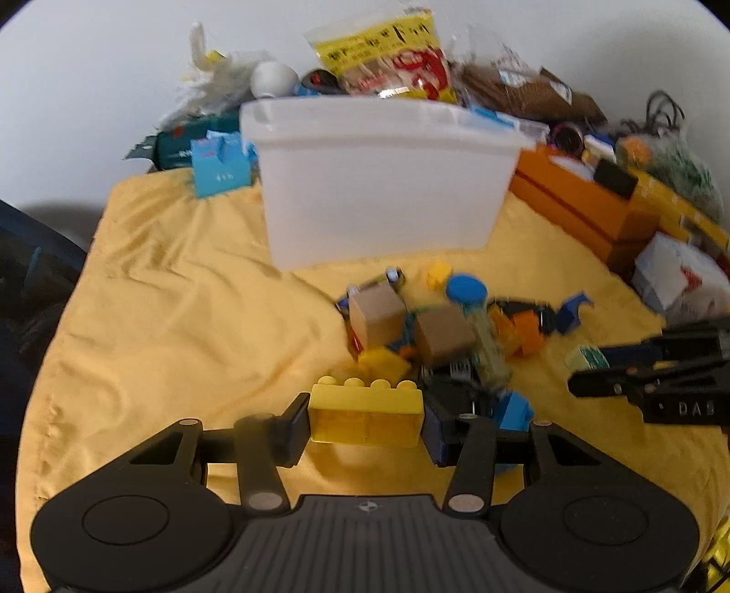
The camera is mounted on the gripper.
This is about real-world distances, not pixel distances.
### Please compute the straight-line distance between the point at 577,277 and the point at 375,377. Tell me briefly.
It's about 0.283 metres.

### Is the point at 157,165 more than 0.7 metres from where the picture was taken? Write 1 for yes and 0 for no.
0

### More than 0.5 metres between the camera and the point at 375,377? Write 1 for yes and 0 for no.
0

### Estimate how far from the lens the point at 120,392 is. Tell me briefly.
The camera is 0.198 metres from the point at 120,392.

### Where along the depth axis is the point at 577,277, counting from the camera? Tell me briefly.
That's 0.338 metres.

